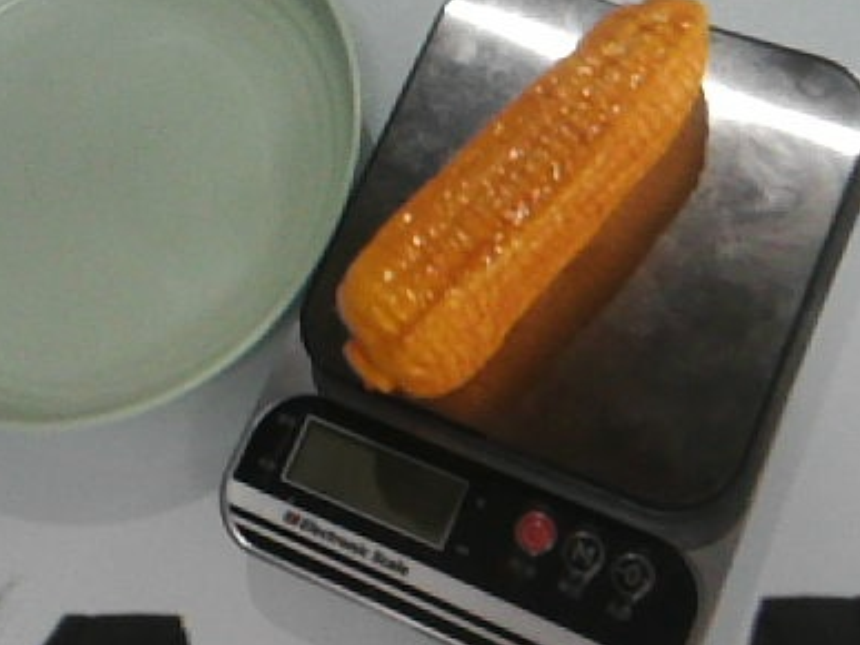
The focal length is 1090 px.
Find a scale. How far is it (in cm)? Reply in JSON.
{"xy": [552, 526], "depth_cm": 31.5}
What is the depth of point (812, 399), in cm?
33.9
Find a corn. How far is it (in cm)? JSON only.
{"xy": [463, 259], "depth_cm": 28.5}
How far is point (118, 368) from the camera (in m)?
0.367
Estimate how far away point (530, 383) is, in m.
0.314
